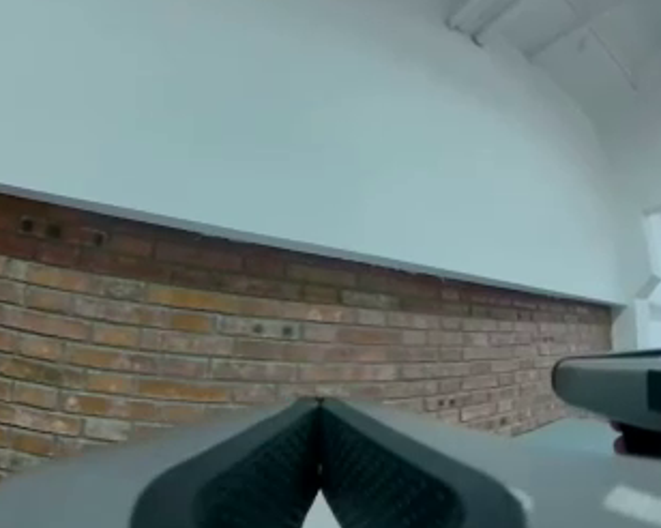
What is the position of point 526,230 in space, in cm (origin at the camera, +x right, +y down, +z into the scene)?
(86.9, -14.0, 130.9)

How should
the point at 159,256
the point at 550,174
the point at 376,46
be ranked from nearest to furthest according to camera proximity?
the point at 159,256 < the point at 376,46 < the point at 550,174

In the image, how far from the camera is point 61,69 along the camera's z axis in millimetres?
556

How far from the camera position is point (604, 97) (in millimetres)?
2253

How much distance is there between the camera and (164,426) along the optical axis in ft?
2.245

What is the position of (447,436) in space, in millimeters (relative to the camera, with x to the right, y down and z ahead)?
(30, 45, 76)

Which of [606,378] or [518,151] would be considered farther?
[518,151]

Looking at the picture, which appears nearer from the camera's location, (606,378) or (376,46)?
(606,378)

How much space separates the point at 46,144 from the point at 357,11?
1.165 m

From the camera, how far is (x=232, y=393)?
2.540 ft

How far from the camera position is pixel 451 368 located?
44.42 inches

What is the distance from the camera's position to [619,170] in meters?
2.274

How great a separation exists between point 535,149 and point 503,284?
2.960 ft

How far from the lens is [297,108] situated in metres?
0.847

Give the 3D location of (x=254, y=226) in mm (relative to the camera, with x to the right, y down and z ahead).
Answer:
(-176, -87, 734)

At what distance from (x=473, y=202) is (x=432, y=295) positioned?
0.378m

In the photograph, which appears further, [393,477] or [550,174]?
[550,174]

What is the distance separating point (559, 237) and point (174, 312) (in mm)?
1728

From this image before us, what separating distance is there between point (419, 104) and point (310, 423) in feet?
4.092

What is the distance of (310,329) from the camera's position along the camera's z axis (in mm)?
904

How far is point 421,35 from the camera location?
1.241 m

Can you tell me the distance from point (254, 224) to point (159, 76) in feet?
1.480

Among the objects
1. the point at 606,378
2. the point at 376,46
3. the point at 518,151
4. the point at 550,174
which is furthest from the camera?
the point at 550,174
